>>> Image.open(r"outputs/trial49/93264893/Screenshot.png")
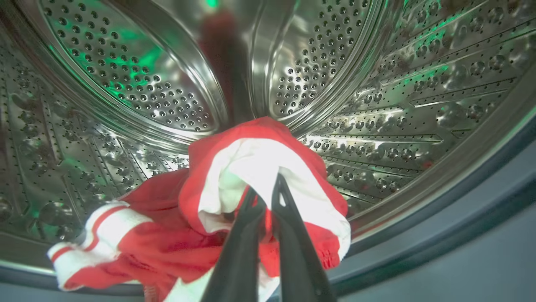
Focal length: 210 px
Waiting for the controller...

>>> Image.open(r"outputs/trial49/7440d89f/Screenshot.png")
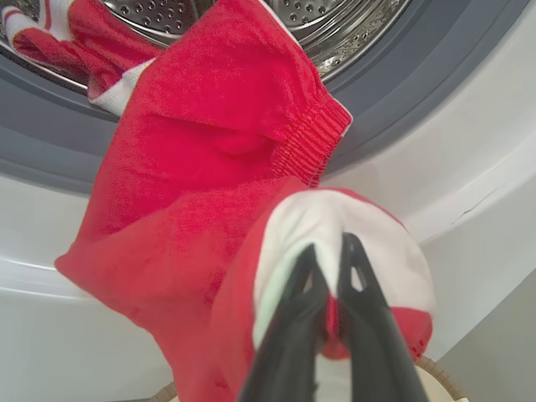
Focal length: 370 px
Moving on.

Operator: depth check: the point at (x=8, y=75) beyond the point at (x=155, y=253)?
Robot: Yes.
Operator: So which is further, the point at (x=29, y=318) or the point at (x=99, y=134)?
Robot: The point at (x=29, y=318).
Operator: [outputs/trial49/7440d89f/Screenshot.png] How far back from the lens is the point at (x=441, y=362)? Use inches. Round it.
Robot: About 18 inches.
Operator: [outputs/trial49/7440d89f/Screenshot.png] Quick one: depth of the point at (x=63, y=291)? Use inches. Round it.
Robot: About 10 inches.
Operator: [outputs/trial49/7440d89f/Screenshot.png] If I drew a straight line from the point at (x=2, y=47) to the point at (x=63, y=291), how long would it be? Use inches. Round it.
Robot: About 6 inches.
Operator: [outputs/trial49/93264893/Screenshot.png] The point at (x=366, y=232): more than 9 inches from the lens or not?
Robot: No.
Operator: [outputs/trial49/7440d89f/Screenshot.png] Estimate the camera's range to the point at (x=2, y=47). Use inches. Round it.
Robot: About 9 inches.
